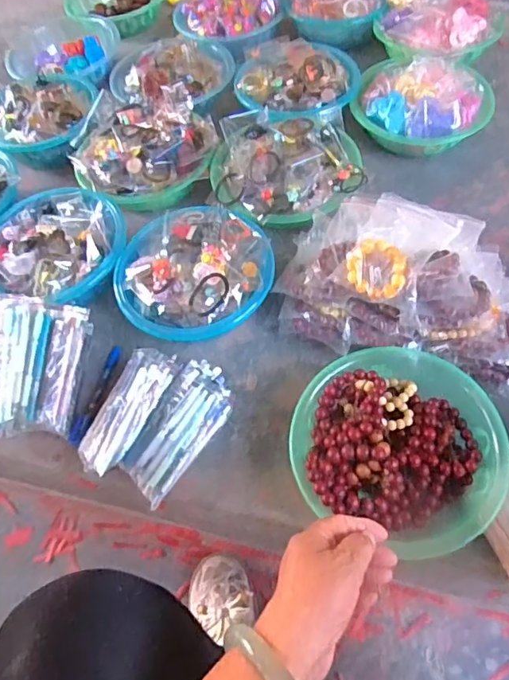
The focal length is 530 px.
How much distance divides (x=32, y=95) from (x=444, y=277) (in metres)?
0.831

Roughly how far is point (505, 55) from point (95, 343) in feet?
3.343

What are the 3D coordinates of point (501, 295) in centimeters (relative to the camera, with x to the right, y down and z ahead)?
(33.0, -5.9, 69.6)

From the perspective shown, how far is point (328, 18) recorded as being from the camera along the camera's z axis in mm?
1068

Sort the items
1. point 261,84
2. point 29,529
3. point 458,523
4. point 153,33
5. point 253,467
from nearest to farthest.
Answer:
point 458,523, point 253,467, point 29,529, point 261,84, point 153,33

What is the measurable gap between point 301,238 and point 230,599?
517 millimetres

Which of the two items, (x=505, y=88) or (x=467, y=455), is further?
(x=505, y=88)

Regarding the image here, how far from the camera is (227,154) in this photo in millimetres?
860

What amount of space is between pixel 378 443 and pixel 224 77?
0.766 meters

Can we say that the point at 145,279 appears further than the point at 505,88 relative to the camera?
No

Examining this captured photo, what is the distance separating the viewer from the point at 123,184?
33.55 inches

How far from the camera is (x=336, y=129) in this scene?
839 millimetres

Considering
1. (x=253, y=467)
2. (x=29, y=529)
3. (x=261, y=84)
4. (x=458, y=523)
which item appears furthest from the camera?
(x=261, y=84)

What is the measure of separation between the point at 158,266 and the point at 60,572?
1.584 ft

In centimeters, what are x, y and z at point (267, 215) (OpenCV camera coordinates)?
(2.0, -18.7, 78.7)

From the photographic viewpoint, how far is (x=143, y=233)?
2.579ft

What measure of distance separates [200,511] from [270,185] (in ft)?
1.589

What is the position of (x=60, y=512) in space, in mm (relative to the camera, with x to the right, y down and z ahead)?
(-313, 277, 867)

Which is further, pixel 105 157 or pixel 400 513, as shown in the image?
pixel 105 157

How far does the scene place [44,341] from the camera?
69.2 centimetres

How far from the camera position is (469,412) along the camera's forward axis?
62.7 centimetres

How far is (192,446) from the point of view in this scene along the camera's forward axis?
2.171ft

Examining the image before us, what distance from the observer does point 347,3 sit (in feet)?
3.509
